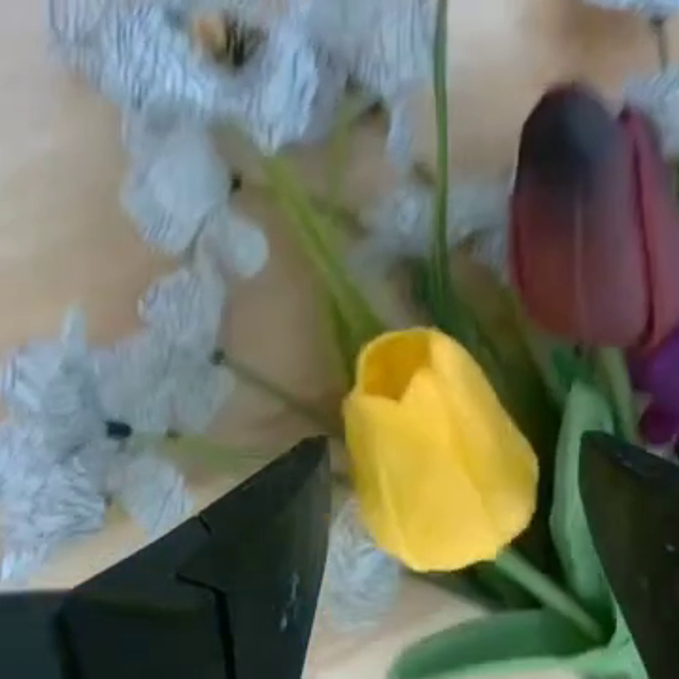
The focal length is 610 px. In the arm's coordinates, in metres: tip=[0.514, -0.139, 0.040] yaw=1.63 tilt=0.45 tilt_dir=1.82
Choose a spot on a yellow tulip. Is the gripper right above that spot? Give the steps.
Yellow tulip: at (429, 444)
Where the gripper would land: (451, 451)
Offset right in the image: about -0.009 m
Offset up in the image: about 0.006 m
Image right, in the arm's axes = (cos(yaw), sin(yaw)) = (cos(1.63), sin(1.63)) = (-0.059, 0.998)
Image up, in the arm's axes = (-sin(yaw), cos(yaw)) = (-0.998, -0.059)
Move = offset right * image right + offset up * image up = -0.009 * (-0.059, 0.998) + 0.006 * (-0.998, -0.059) = (-0.005, -0.009) m
New position = tip + move = (0.514, -0.139) + (-0.005, -0.009) = (0.509, -0.148) m
Length of the move = sqrt((-0.005)^2 + (-0.009)^2) = 0.010 m
Lined up (within 0.02 m)? 0.010 < 0.02, so yes
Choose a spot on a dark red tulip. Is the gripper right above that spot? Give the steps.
Dark red tulip: at (589, 215)
Where the gripper would land: (451, 451)
Offset right in the image: about 0.020 m
Offset up in the image: about 0.041 m
Image right, in the arm's axes = (cos(yaw), sin(yaw)) = (cos(1.63), sin(1.63)) = (-0.059, 0.998)
Image up, in the arm's axes = (-sin(yaw), cos(yaw)) = (-0.998, -0.059)
Move = offset right * image right + offset up * image up = 0.020 * (-0.059, 0.998) + 0.041 * (-0.998, -0.059) = (-0.042, 0.018) m
New position = tip + move = (0.514, -0.139) + (-0.042, 0.018) = (0.472, -0.121) m
Length of the move = sqrt((-0.042)^2 + 0.018^2) = 0.046 m
Lined up (within 0.02 m)? 0.046 >= 0.02, so no
